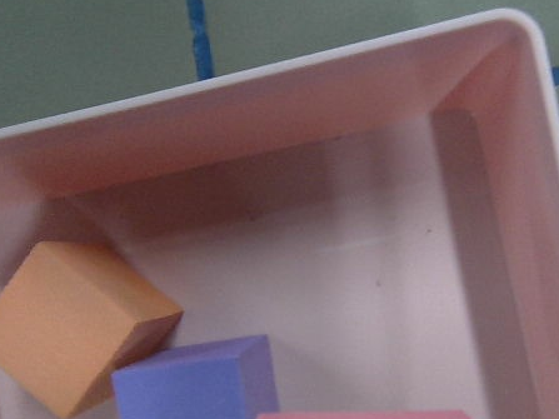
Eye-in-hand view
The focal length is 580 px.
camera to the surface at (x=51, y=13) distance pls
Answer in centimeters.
roughly 36.4 centimeters
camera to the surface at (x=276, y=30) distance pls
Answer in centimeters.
roughly 33.6 centimeters
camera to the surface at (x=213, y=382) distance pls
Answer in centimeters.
roughly 26.5 centimeters
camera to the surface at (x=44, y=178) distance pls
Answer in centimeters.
roughly 31.1 centimeters
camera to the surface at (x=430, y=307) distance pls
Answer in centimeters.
roughly 30.5 centimeters
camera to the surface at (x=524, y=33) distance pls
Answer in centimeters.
roughly 21.3 centimeters
